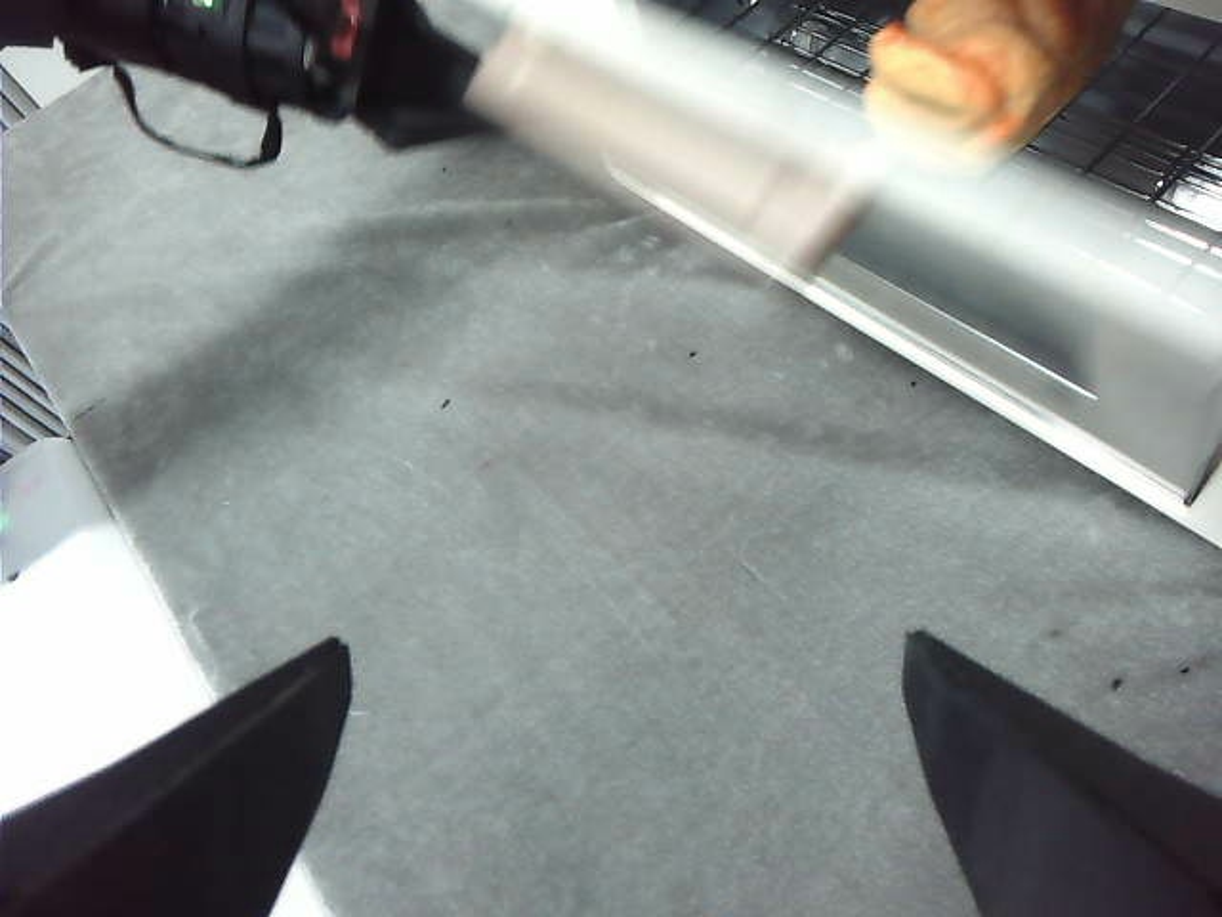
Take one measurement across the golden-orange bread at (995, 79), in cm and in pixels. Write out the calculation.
Physical size ≈ 6.6 cm
Edges: (873, 79), (1089, 79)
Size in the image = 1089 − 873 = 216 px
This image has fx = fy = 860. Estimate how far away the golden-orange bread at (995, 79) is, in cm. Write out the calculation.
Depth = focal length × physical size / size in the image = 860 × 6.6 / 216 = 26.3 cm
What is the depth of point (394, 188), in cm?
51.2
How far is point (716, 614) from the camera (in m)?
0.333
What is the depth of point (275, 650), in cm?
36.9
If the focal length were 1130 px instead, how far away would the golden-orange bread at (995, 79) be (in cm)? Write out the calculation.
Depth = focal length × physical size / size in the image = 1130 × 6.6 / 216 = 34.5 cm
